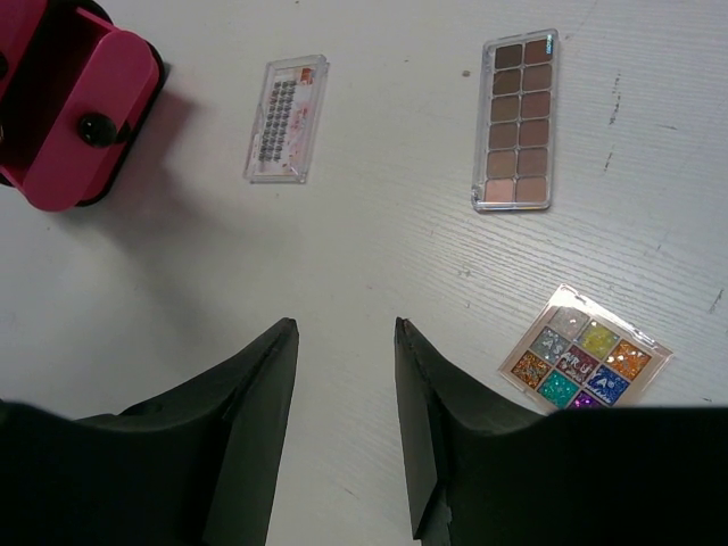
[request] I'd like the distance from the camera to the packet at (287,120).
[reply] around 41.3 cm
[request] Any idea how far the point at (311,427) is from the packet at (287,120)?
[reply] around 27.3 cm
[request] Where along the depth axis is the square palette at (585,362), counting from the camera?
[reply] around 26.9 cm
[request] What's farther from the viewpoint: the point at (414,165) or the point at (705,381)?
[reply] the point at (414,165)
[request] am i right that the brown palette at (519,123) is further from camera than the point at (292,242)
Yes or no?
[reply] no
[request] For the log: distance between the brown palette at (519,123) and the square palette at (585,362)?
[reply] around 17.0 cm
